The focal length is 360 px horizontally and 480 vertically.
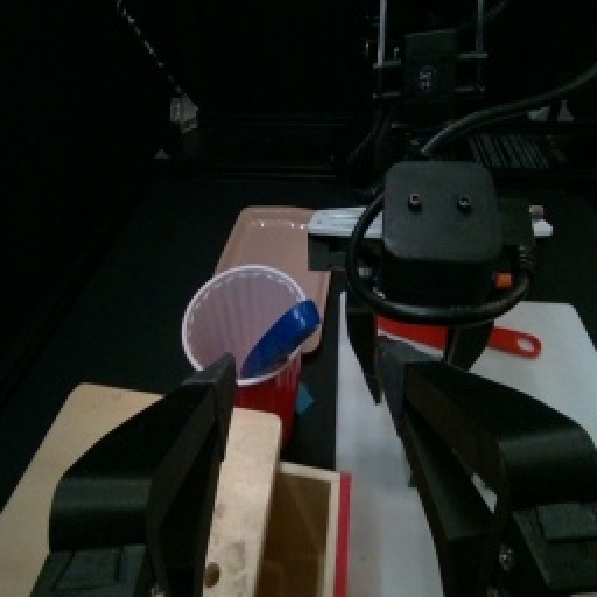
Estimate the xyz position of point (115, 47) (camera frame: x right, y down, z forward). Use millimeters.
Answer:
(-250, -257, 483)

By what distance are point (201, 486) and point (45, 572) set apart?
0.154 feet

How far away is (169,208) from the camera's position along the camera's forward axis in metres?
0.527

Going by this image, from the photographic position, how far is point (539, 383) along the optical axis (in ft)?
1.041

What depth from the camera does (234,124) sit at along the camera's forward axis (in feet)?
2.167

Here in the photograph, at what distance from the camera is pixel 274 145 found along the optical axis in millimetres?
614

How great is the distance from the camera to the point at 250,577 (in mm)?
155

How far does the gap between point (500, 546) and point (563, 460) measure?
0.019 meters

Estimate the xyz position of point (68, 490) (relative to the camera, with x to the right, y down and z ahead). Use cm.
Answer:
(-4.6, 2.8, 7.0)

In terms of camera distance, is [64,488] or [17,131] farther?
[17,131]

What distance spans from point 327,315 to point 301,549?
0.606 ft

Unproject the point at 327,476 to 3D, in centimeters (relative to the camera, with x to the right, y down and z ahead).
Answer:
(1.5, 7.1, 19.1)

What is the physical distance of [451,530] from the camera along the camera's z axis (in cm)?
10.1

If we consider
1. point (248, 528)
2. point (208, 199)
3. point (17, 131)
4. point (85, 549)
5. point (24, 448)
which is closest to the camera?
point (85, 549)

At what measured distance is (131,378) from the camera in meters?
0.342

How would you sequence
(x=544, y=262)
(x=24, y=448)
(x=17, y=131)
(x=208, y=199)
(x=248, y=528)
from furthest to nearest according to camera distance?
1. (x=208, y=199)
2. (x=544, y=262)
3. (x=17, y=131)
4. (x=24, y=448)
5. (x=248, y=528)

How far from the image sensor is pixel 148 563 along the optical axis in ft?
0.228

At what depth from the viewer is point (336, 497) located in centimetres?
18.4

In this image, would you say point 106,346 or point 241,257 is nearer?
point 106,346

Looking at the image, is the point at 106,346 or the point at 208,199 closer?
the point at 106,346

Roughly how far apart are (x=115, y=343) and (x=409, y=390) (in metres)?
0.341

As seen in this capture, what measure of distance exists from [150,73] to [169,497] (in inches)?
24.06

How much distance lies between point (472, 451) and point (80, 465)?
0.087 m
